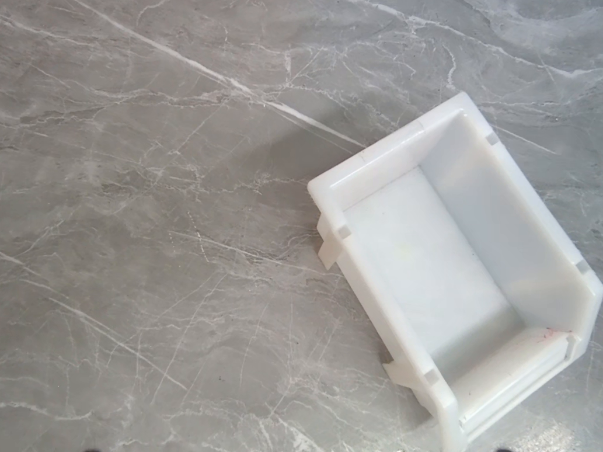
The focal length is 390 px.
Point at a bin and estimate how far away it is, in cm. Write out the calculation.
Position in the image: (384, 153)
Edge pixels: (367, 147), (538, 389)
Apparent size = √((538 - 367)² + (389 - 147)²) = 296 px
Actual size ≈ 18.6 cm
Distance = focal length · actual size / apparent size = 390 · 18.6 / 296 = 24.5 cm
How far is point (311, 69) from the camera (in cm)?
34.2
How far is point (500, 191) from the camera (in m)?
0.25
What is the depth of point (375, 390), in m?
0.29
